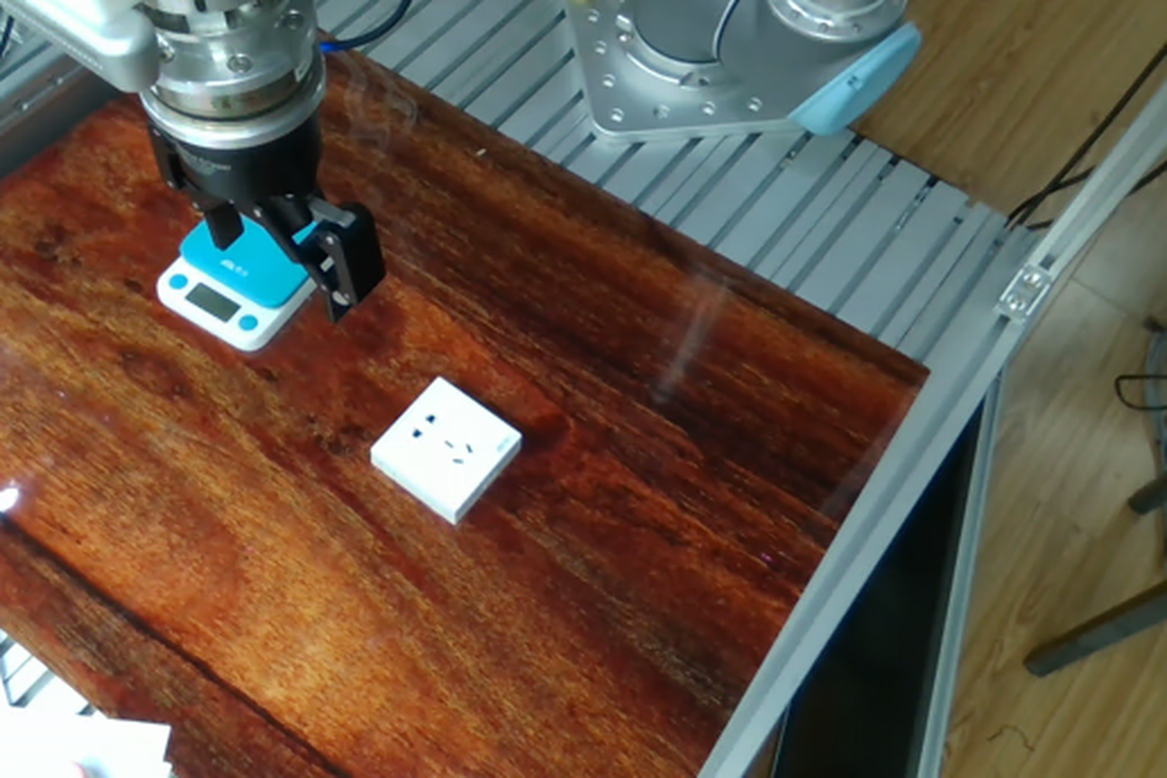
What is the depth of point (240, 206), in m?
0.58
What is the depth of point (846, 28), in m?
0.82
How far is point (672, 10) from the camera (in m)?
0.95
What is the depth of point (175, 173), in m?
0.61
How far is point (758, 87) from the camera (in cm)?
91.9
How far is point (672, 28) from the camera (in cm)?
96.3
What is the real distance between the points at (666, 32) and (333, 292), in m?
0.54
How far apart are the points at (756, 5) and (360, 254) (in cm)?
50.7
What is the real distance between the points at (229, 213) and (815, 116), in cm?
51.3
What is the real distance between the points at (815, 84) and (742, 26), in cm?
8.4
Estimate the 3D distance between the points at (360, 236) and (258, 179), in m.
0.06
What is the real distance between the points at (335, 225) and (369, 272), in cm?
5.0
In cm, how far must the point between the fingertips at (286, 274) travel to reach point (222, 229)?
4.7
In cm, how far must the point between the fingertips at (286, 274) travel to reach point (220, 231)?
4.8
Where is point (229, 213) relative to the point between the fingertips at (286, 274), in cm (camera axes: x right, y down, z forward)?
-3.3, -3.7, -0.6
